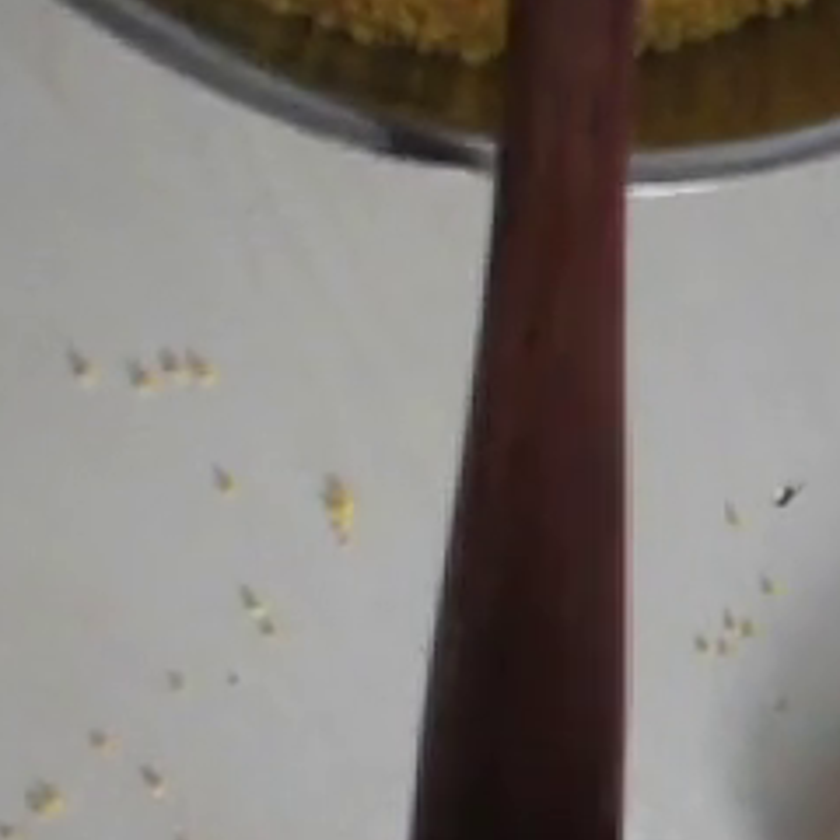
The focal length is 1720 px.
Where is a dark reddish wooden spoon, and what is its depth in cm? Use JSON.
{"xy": [516, 806], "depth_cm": 10.6}
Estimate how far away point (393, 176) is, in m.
0.182
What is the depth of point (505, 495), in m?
0.109
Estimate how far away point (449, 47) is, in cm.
12.9
